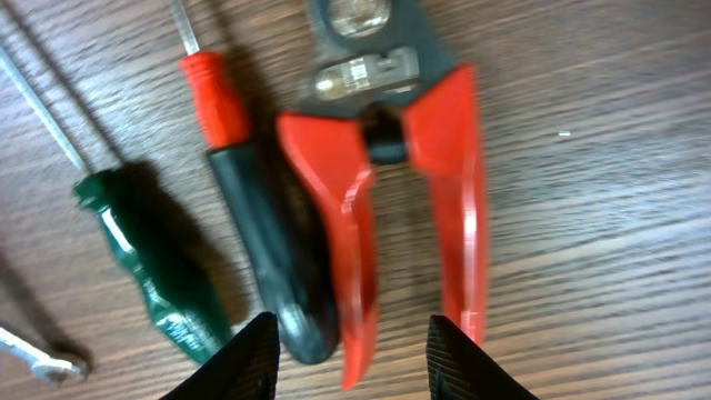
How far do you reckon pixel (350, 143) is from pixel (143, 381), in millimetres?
141
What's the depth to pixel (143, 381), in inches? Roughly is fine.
6
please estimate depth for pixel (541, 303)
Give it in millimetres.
125
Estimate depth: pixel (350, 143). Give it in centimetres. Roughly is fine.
9
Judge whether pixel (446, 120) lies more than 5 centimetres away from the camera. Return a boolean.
true
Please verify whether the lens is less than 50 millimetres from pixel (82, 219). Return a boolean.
false
